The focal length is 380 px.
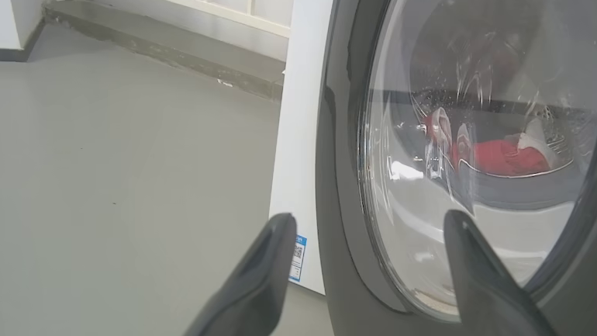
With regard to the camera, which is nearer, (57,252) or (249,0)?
(57,252)

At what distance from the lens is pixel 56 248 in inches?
31.75

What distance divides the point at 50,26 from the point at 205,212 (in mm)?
1501

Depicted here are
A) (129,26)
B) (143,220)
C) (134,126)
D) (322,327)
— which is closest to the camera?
(322,327)

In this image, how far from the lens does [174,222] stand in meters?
0.898

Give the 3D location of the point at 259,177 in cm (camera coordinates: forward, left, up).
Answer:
(107.1, 10.3, -2.7)

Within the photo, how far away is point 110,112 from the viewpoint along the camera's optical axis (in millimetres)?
1307

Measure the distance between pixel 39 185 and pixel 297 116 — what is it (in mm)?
727

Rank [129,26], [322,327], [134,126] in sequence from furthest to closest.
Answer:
1. [129,26]
2. [134,126]
3. [322,327]

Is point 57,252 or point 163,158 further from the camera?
point 163,158

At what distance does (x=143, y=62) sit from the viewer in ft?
5.503

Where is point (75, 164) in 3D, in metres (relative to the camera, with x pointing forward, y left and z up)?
(1.050, 0.553, 0.008)

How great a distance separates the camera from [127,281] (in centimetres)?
75.1

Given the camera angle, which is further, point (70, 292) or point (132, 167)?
point (132, 167)

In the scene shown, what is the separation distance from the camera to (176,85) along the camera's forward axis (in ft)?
4.924

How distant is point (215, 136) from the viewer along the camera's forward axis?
1242mm

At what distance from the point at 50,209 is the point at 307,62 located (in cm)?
70.1

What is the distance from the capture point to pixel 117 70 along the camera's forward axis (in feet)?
5.241

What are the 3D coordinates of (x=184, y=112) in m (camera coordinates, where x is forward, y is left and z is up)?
(1.343, 0.375, 0.186)

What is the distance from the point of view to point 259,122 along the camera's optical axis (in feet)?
4.373

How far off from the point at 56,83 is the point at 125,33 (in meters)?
0.340

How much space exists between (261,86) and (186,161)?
0.477 meters

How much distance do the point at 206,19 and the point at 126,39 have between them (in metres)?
0.351
